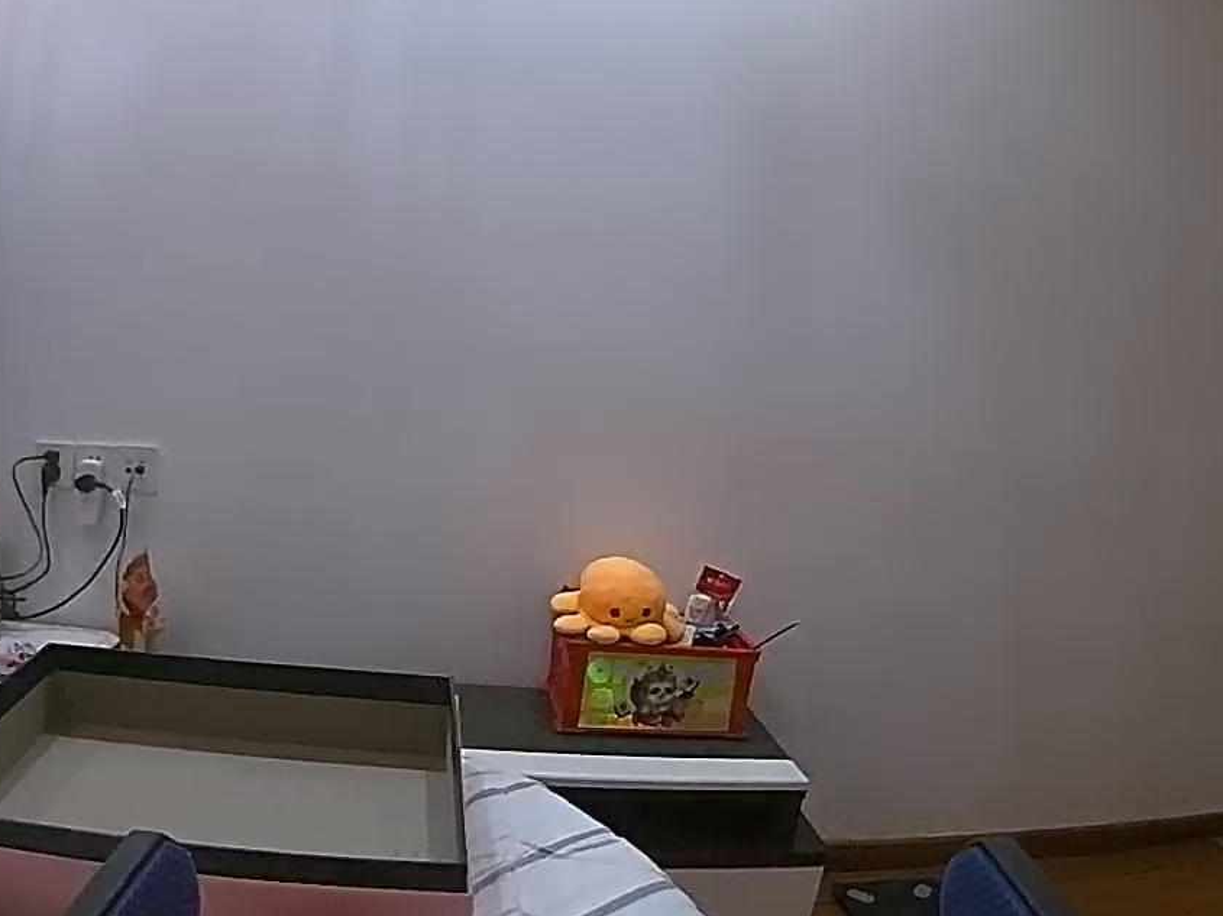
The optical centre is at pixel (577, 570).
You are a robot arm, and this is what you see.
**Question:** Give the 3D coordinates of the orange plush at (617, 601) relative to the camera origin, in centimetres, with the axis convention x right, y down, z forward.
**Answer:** 8.4, 1.7, 140.3

